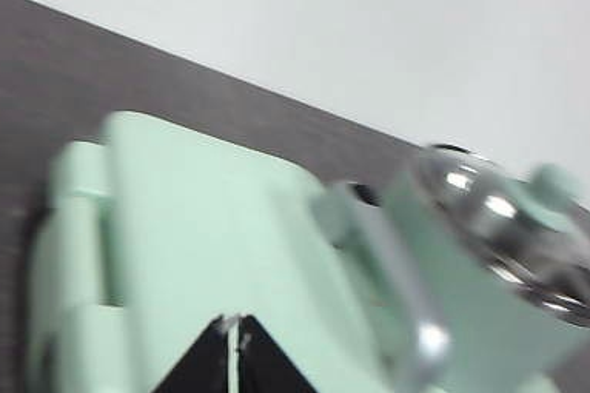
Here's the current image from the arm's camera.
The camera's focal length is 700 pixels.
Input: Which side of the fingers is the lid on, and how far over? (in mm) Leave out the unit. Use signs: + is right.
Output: +176
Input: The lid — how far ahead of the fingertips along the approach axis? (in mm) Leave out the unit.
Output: 292
